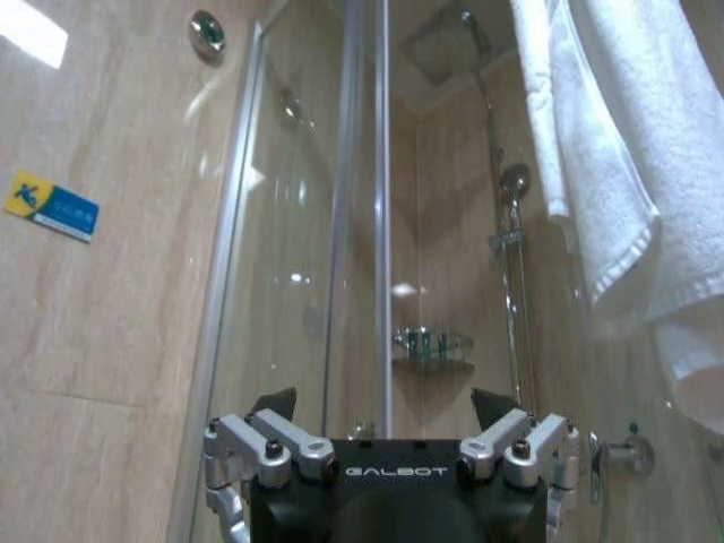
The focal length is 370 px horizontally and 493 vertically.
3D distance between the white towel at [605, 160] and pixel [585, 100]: 8.2cm.
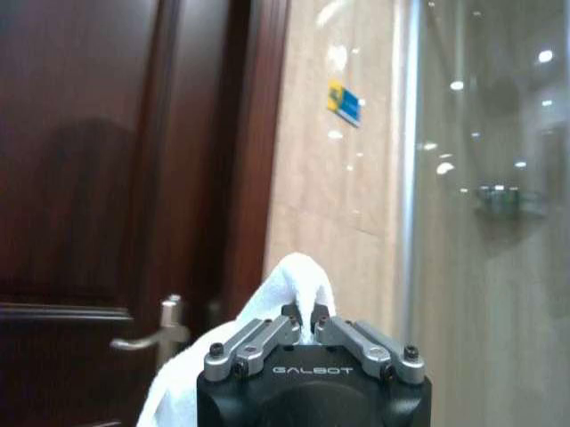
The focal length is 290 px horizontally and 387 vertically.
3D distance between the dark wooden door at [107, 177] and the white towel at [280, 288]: 43.8cm.
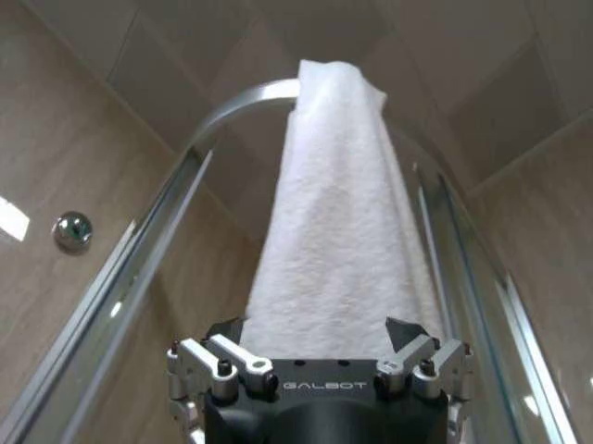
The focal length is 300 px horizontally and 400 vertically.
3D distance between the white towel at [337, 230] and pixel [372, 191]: 8.2cm.
